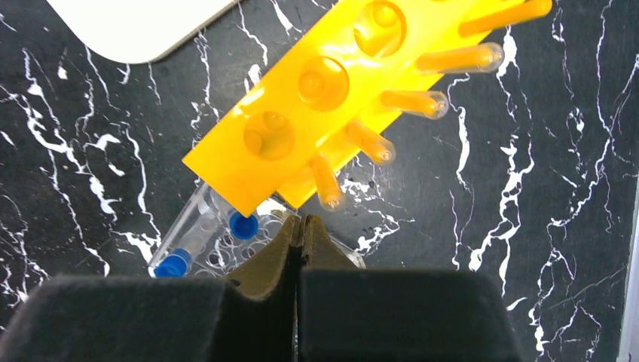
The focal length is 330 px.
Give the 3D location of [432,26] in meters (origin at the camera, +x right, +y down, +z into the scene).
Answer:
(0.046, -0.065, 0.133)

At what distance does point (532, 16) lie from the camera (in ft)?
0.489

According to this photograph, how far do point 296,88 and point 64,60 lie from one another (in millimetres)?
172

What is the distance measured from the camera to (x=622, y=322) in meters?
0.311

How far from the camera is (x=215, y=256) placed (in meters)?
0.250

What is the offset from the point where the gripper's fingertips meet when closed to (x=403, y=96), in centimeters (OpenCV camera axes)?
(5.0, -6.1, 1.6)

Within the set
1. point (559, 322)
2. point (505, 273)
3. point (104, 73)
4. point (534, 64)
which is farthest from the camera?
point (559, 322)

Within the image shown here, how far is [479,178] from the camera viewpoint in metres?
0.254

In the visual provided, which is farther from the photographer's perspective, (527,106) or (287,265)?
(527,106)

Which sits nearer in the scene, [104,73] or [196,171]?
[196,171]

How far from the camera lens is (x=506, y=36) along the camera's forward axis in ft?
0.738

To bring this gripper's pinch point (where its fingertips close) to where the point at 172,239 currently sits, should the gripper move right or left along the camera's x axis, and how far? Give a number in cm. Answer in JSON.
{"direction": "left", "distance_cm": 8.7}

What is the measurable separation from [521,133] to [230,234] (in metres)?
0.233

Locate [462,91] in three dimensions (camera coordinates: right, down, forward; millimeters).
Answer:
(102, -66, 233)

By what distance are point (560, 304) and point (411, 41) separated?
11.76 inches

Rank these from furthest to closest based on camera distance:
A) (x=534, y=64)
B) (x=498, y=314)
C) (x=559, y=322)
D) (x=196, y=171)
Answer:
1. (x=559, y=322)
2. (x=534, y=64)
3. (x=196, y=171)
4. (x=498, y=314)

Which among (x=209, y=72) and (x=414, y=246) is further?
(x=414, y=246)

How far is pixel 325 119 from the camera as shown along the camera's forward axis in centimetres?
14.0

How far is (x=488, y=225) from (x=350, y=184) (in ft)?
0.400

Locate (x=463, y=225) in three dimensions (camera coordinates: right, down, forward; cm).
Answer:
(11.7, 3.3, 26.5)

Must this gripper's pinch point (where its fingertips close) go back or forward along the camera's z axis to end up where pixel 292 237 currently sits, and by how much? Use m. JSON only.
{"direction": "back", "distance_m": 0.034}

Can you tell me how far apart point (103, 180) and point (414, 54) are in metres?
0.220

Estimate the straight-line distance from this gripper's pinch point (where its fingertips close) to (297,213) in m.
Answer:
0.099

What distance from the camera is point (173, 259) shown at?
0.528 ft

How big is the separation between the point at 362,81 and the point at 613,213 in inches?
10.94

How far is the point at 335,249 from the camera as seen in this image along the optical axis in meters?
0.100

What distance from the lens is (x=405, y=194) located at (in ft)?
0.828
